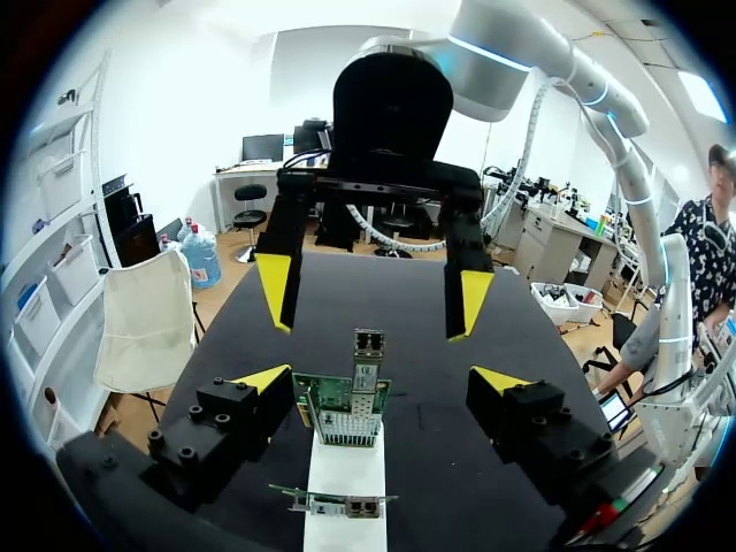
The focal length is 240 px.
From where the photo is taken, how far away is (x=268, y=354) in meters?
0.320

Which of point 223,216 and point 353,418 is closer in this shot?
point 353,418

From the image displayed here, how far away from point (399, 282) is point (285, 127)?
114.89 inches

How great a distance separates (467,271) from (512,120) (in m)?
3.189

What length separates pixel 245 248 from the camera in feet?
7.040

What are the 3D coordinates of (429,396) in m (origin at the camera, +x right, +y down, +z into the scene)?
(0.067, 0.154, 0.294)

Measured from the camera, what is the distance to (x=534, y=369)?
0.330 m

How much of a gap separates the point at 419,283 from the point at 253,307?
0.341 meters

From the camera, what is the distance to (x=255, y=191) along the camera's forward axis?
1.854 meters

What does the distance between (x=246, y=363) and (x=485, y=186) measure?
8.247 feet

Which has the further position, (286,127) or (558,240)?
(286,127)

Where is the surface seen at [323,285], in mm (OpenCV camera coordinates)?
(-112, 9, 478)

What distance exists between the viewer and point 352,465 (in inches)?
7.83

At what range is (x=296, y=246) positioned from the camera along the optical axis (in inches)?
5.04

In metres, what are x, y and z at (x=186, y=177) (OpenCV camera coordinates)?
(-1.862, -1.004, 1.626)

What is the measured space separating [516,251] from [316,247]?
6.150 feet

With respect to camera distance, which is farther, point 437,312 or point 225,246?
point 225,246

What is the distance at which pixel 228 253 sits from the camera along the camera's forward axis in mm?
2068

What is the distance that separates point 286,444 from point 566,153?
12.137 ft

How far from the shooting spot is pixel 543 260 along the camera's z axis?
61.71 inches

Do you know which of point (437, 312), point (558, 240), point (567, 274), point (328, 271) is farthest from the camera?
point (567, 274)

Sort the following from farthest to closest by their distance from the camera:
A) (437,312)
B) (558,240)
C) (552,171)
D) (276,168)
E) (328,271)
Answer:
(552,171) → (276,168) → (558,240) → (328,271) → (437,312)

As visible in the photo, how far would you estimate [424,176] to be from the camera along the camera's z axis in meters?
0.137
